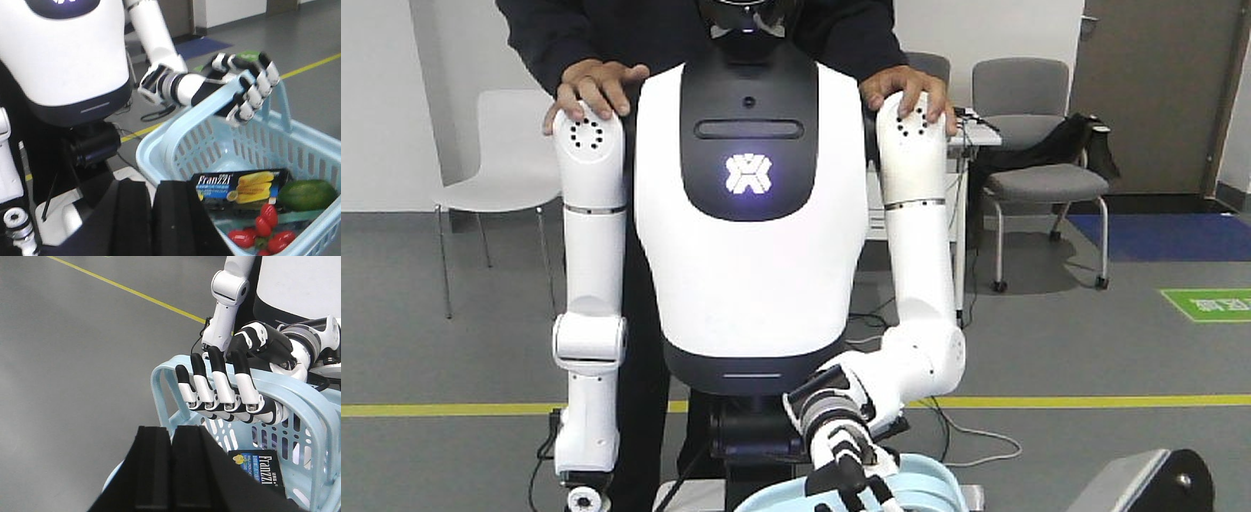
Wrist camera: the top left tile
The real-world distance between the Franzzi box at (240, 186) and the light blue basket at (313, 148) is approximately 13.6 cm.
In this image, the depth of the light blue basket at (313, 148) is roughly 48.0 cm.
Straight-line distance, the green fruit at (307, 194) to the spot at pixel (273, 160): 11.5 cm.
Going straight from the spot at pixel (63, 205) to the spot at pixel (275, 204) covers 90.5 cm.
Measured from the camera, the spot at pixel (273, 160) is 59.0 cm away.
